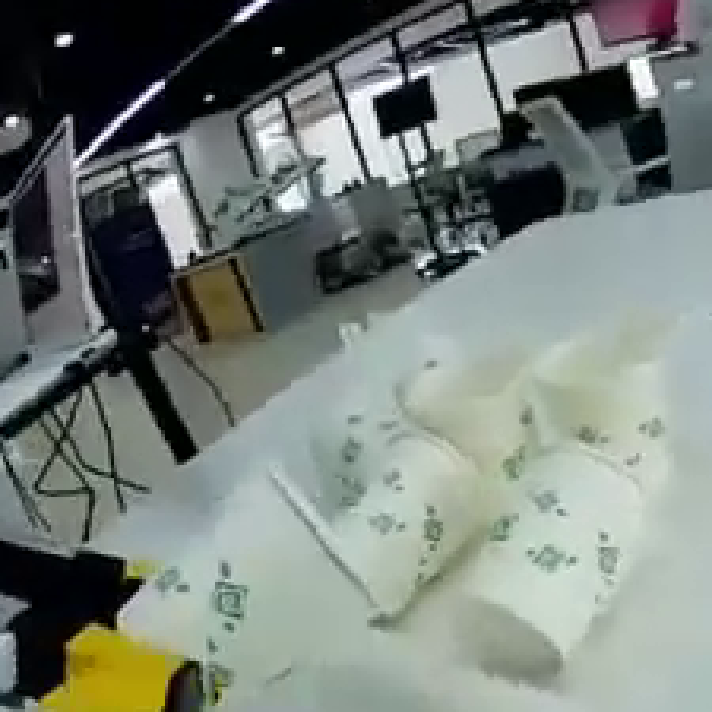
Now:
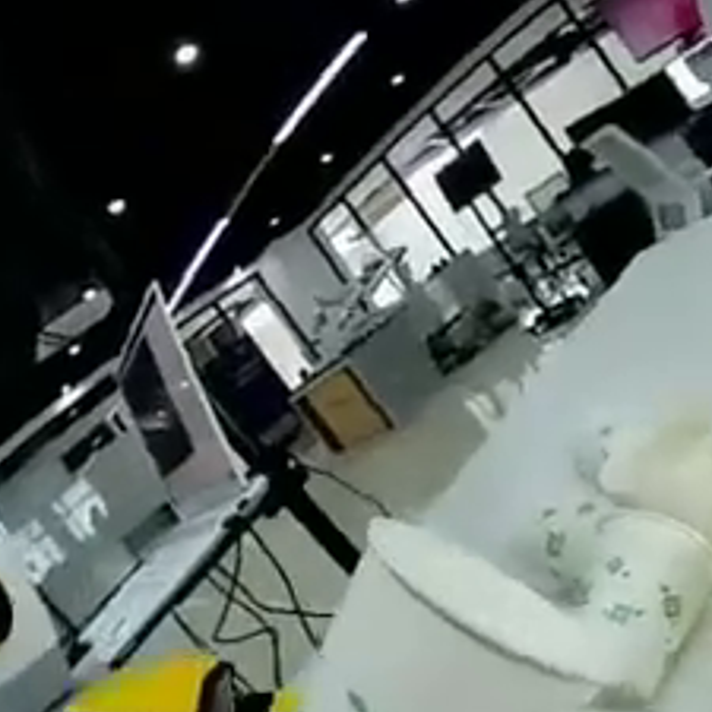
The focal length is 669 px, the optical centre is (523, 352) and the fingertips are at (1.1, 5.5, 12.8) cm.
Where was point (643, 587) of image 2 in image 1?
[411, 504]
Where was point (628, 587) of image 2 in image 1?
[397, 500]
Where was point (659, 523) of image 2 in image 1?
[440, 450]
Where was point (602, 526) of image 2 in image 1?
[393, 442]
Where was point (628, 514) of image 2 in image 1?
[418, 435]
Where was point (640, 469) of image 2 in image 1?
[443, 400]
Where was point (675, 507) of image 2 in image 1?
[462, 440]
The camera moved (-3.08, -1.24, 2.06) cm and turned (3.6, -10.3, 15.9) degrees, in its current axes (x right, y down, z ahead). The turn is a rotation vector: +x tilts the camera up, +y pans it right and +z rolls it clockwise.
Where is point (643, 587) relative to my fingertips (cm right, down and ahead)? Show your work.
In image 1: (411, 504)
Lens distortion: too large to triangulate
Estimated depth ≈ 30.4 cm
Right of the camera ≈ 5.8 cm
Down from the camera ≈ 11.3 cm
Offset = (right, down, depth) - fingertips = (5.8, 11.3, 30.4) - (1.1, 5.5, 12.8) = (4.7, 5.8, 17.6) cm
Between the fingers? no
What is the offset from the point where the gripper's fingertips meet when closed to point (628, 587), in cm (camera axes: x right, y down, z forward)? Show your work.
In image 1: (397, 500)
Lens distortion: too large to triangulate
Estimated depth ≈ 30.7 cm
Right of the camera ≈ 5.1 cm
Down from the camera ≈ 11.3 cm
Offset = (right, down, depth) - fingertips = (5.1, 11.3, 30.7) - (1.1, 5.5, 12.8) = (4.0, 5.8, 17.9) cm
Between the fingers? no
